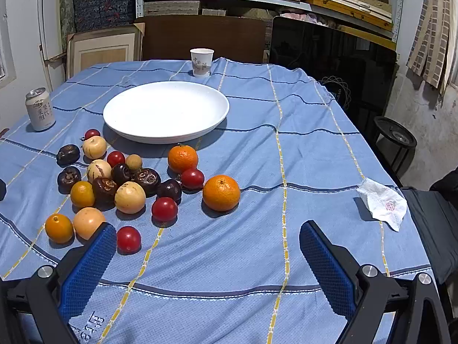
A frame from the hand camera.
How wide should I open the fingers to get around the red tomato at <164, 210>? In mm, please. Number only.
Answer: 32
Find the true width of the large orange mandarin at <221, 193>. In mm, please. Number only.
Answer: 46
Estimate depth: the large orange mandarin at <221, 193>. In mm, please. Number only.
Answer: 271
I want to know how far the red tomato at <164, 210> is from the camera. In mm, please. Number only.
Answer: 259
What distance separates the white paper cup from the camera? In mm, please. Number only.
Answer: 628
